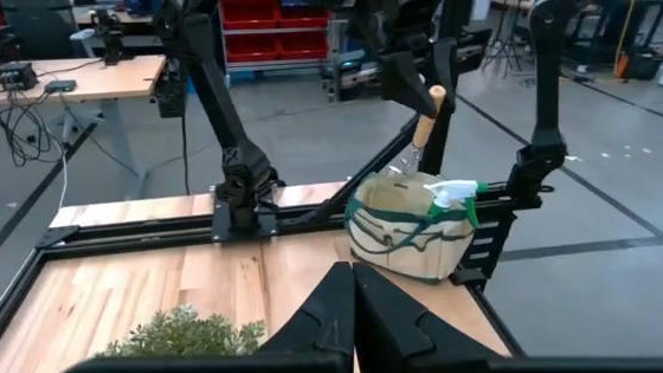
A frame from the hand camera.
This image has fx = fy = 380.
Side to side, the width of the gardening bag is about 0.202 meters.
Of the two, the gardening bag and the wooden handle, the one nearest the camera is the wooden handle.
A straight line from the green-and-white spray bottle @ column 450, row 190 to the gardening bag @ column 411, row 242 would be 0.106 meters long.
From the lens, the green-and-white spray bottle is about 0.603 meters away.
